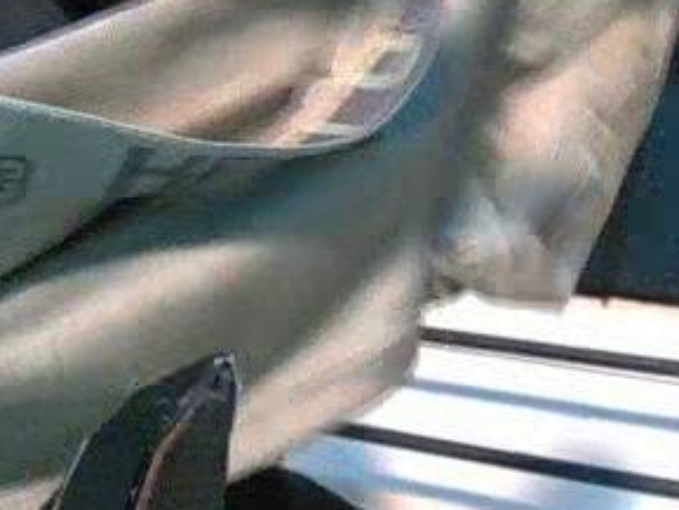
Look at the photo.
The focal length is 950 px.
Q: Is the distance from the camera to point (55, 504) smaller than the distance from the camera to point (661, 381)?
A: yes
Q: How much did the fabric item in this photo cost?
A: Can't tell from the photo.
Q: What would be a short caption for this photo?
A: Crumpled fabric beside a black gripper tip
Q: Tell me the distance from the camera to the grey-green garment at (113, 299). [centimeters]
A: 17.4 cm
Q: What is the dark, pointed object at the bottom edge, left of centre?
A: Probably a gripper finger
